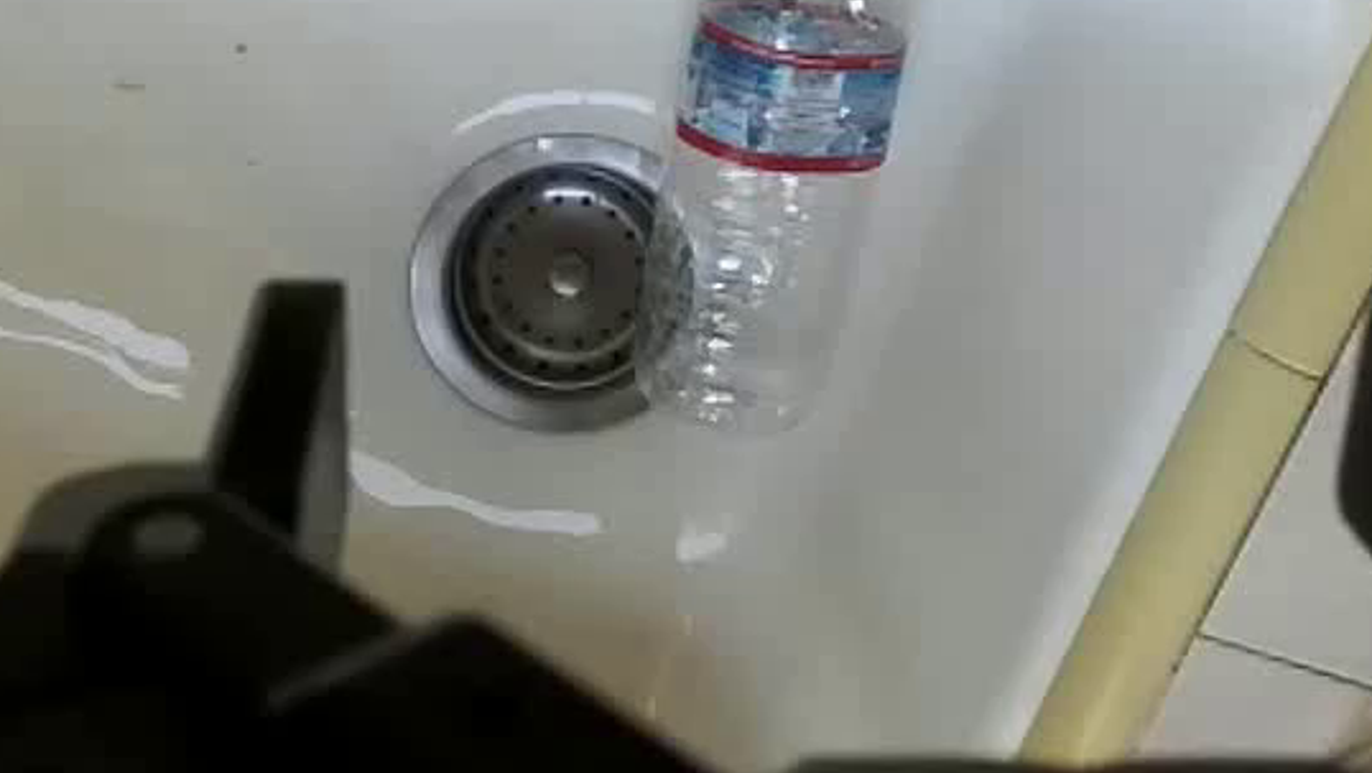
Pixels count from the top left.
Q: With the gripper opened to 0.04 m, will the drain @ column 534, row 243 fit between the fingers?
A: no
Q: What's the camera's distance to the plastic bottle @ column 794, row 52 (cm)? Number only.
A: 56.7
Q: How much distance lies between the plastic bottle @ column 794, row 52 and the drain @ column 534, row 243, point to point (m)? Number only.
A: 0.127
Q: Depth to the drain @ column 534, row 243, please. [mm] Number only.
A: 647
